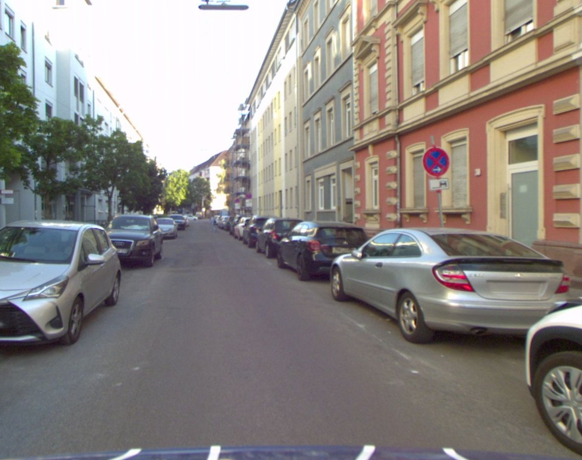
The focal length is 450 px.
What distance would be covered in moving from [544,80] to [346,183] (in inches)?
505

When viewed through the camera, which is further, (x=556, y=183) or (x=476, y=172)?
(x=476, y=172)

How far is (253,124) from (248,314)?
51.7 metres

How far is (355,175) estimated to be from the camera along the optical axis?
66.6 ft

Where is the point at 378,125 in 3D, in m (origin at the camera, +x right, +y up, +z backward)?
(3.01, 3.83, -17.27)

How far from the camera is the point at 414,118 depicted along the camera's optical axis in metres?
15.0

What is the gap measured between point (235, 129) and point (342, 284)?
51579 mm

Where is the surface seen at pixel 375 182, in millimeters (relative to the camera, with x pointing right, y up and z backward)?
(3085, 1861, -18536)

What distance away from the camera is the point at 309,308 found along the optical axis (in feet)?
27.5

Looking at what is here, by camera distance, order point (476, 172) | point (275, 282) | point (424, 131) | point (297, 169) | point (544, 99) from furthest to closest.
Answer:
point (297, 169), point (424, 131), point (476, 172), point (275, 282), point (544, 99)

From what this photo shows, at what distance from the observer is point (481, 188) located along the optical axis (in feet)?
38.9

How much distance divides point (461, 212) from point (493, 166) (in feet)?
4.79

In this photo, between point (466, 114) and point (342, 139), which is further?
point (342, 139)

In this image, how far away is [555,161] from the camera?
9572mm

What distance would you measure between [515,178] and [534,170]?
58 centimetres

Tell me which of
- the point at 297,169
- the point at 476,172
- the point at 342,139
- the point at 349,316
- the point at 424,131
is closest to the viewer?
the point at 349,316

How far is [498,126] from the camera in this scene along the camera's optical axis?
11187mm

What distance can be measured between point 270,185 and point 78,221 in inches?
703

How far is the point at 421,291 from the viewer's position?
5.57m

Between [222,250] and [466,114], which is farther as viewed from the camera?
[222,250]

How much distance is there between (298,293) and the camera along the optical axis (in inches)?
391

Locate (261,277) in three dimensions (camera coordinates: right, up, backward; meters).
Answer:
(-0.90, -1.26, -12.14)

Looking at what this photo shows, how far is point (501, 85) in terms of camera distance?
35.7 feet
